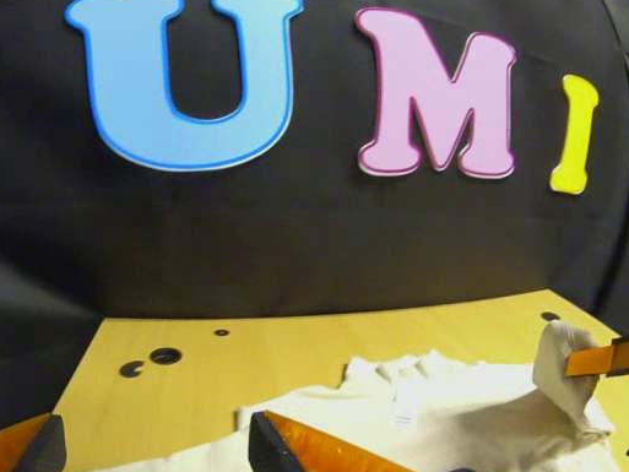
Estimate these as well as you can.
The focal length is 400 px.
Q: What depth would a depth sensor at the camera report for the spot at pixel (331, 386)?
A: around 53.8 cm
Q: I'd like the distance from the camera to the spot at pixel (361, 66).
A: around 56.3 cm
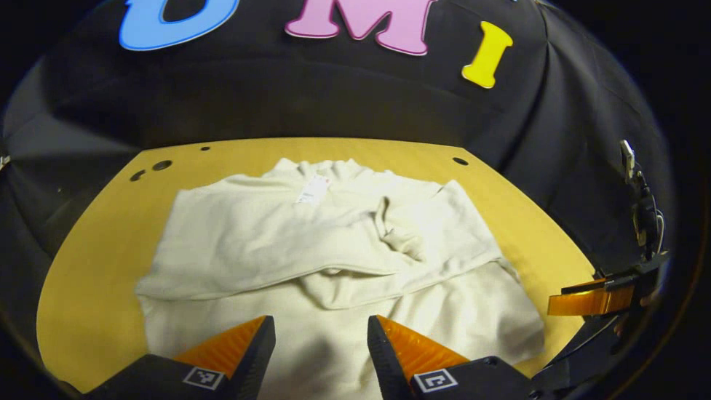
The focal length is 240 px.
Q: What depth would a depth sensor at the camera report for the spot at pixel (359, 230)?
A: around 26.3 cm
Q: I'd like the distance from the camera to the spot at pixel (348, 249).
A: around 22.3 cm
